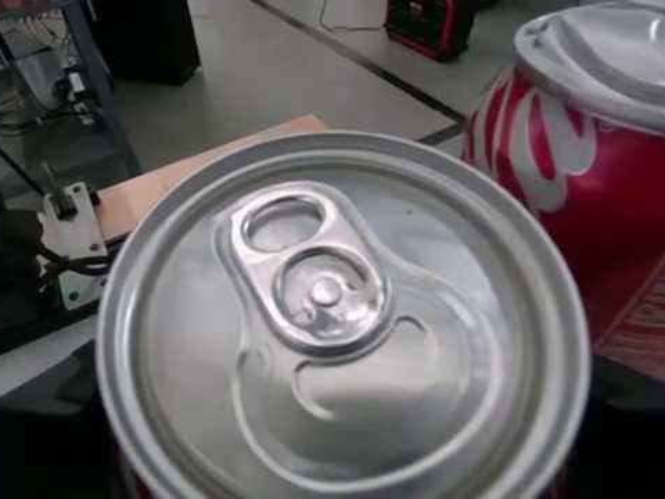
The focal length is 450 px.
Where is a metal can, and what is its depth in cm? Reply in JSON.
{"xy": [344, 345], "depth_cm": 6.3}
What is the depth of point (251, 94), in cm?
237.2
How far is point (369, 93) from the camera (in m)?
2.254
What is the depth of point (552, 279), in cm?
6.7
